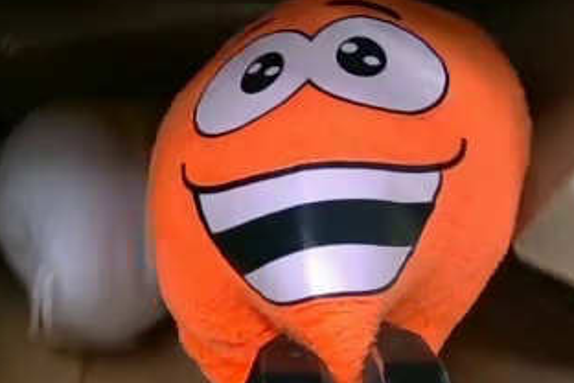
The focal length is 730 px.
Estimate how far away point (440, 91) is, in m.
0.110
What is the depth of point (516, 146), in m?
0.118
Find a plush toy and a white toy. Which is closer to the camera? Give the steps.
Plush toy: pixel (341, 159), depth ~ 10.2 cm
White toy: pixel (67, 196), depth ~ 15.8 cm
Depths: 10.2 < 15.8
Closer to the camera: plush toy
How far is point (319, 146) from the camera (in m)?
0.103
